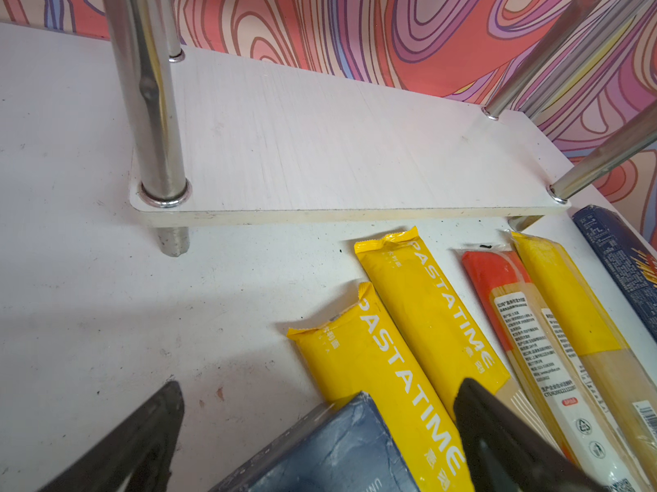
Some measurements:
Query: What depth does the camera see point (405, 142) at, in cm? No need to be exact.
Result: 32 centimeters
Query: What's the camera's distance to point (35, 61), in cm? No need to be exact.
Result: 28 centimeters
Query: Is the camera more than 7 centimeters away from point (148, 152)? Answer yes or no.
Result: yes
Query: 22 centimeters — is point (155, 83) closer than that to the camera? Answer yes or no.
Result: yes
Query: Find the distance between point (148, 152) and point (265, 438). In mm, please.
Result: 181 millimeters
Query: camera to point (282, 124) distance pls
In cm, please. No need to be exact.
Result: 26 centimeters
